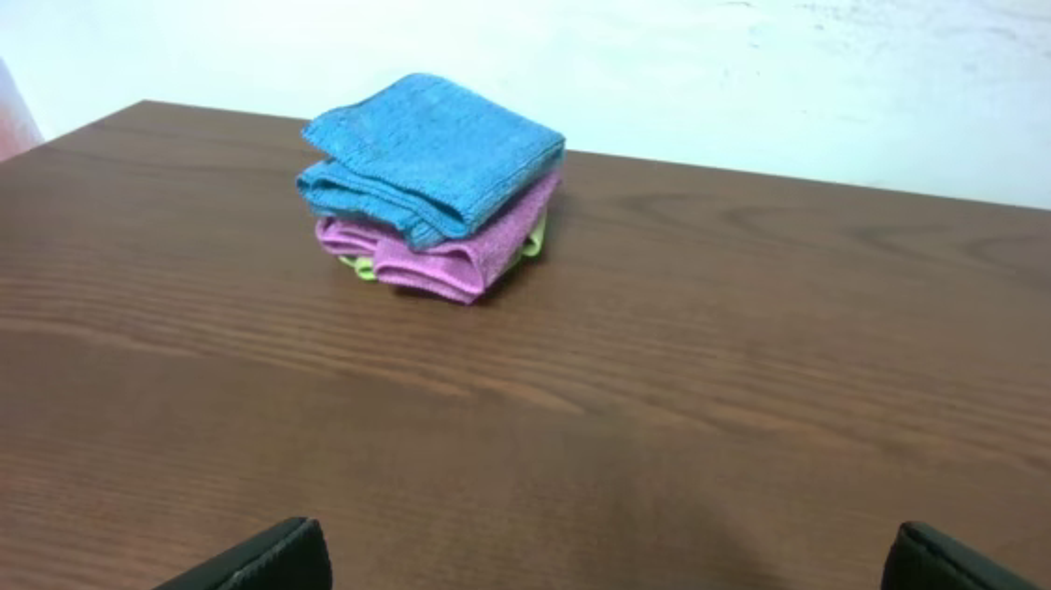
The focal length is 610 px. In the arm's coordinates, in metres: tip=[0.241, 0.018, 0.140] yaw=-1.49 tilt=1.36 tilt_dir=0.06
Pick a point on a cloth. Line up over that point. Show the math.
Cloth: at (434, 152)
Spot straight below the gripper: below the image
Gap right in the image: about -0.099 m
Gap up in the image: about 0.312 m
Image right, in the arm's axes = (cos(yaw), sin(yaw)) = (cos(-1.49), sin(-1.49)) = (0.081, -0.997)
Image up, in the arm's axes = (-sin(yaw), cos(yaw)) = (0.997, 0.081)
Move = gap right * image right + gap up * image up = -0.099 * (0.081, -0.997) + 0.312 * (0.997, 0.081) = (0.303, 0.124) m
New position = tip + move = (0.241, 0.018) + (0.303, 0.124) = (0.544, 0.142) m
Length of the move = sqrt(0.303^2 + 0.124^2) = 0.327 m
Lined up before the move (within 0.02 m)? 0.327 >= 0.02, so no
